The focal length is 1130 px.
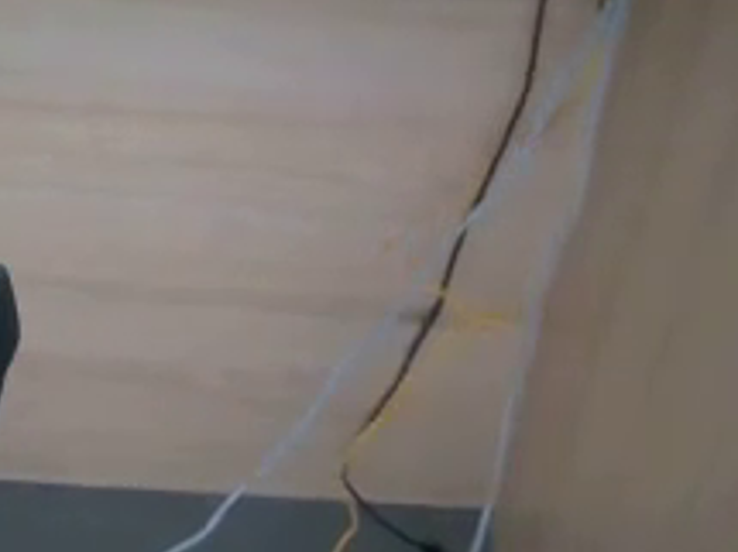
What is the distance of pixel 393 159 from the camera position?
0.967m

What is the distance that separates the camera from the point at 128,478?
4.195 feet

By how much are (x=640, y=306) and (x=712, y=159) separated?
0.146 metres

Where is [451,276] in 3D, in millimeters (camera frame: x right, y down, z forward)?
(75, 2, 1050)

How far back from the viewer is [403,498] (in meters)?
1.286

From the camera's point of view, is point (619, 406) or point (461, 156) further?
point (461, 156)

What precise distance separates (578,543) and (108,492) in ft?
1.980

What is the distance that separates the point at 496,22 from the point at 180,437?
1.926 feet

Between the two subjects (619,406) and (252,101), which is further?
(252,101)

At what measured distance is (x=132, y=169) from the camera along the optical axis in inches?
38.74

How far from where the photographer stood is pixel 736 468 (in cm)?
58.0

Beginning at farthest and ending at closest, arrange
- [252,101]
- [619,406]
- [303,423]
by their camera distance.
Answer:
[303,423], [252,101], [619,406]

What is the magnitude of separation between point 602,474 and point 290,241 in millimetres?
361

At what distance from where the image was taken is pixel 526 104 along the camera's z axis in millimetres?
925

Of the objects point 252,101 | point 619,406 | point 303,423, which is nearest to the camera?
point 619,406

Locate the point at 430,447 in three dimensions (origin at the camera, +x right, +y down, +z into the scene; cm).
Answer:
(6.6, 18.6, 122.5)

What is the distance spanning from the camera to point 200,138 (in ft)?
3.147

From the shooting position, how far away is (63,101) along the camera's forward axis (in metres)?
0.939

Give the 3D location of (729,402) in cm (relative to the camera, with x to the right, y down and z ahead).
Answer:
(19.0, 6.8, 60.0)

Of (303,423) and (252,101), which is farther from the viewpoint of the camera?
(303,423)

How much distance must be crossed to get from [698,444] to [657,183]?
0.195 metres

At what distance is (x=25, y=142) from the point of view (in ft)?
3.173

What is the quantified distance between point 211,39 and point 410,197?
218 mm
